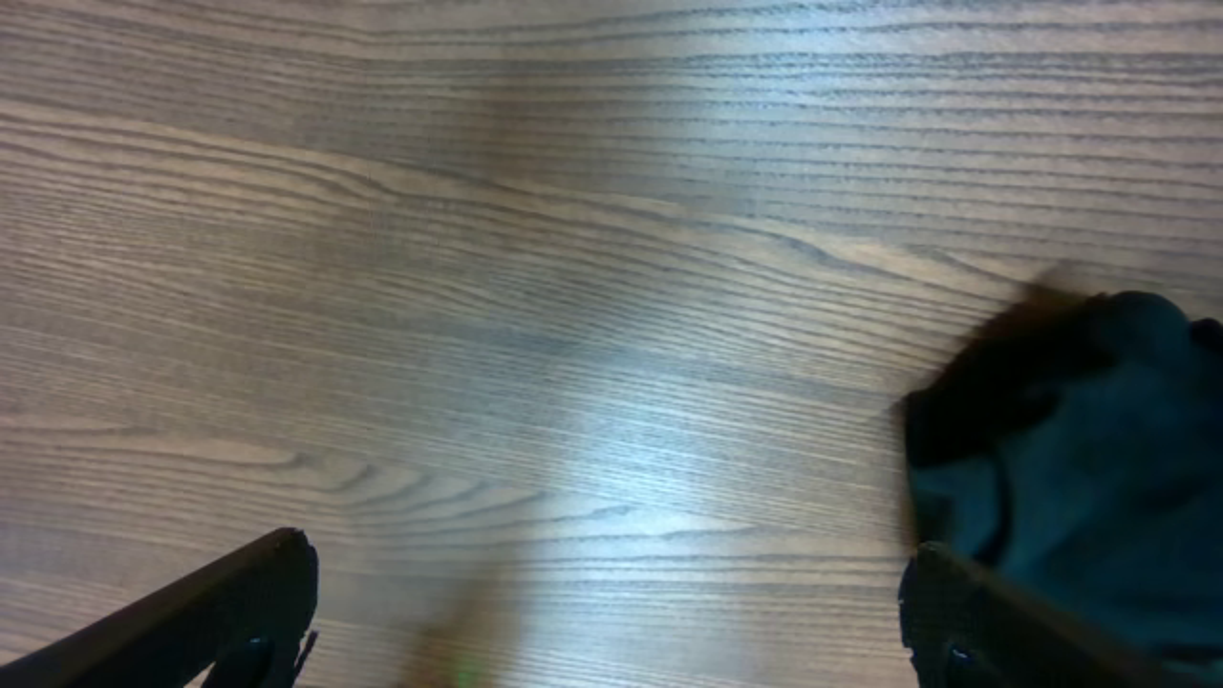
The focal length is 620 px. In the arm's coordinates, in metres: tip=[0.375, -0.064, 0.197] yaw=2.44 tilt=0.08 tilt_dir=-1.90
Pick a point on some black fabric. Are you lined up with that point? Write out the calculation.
Black fabric: at (1063, 429)
Where the gripper would land: (625, 253)
Error right in the image: about 0.203 m
Error up in the image: about -0.072 m
Image right, in the arm's axes = (cos(yaw), sin(yaw)) = (cos(2.44), sin(2.44)) = (-0.764, 0.645)
Image up, in the arm's axes = (-sin(yaw), cos(yaw)) = (-0.645, -0.764)
Move = error right * image right + error up * image up = 0.203 * (-0.764, 0.645) + (-0.072) * (-0.645, -0.764) = (-0.109, 0.186) m
Target = tip + move = (0.375, -0.064) + (-0.109, 0.186) = (0.266, 0.122) m
Length of the move = sqrt((-0.109)^2 + 0.186^2) = 0.216 m
Lined up (within 0.02 m)? 0.216 >= 0.02, so no
